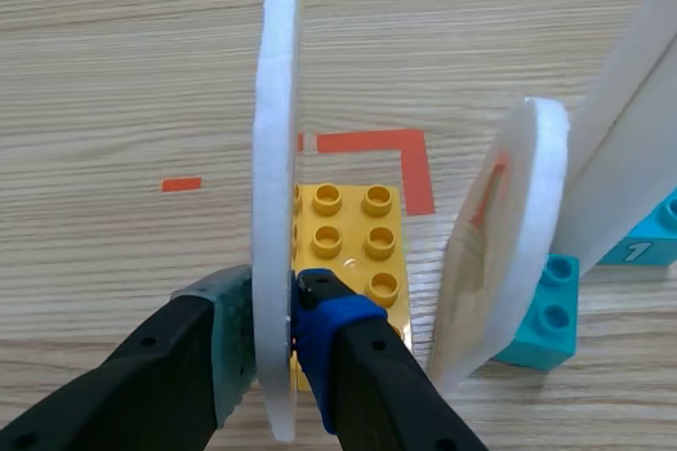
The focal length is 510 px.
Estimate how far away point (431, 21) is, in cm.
23.3
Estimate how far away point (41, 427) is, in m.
0.062
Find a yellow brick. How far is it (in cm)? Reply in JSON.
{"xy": [346, 226], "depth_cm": 15.7}
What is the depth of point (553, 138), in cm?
9.0
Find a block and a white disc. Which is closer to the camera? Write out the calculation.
Block: at (543, 344), depth ≈ 14.4 cm
White disc: at (276, 77), depth ≈ 8.1 cm
Compare the depths: 8.1 < 14.4
Closer: white disc
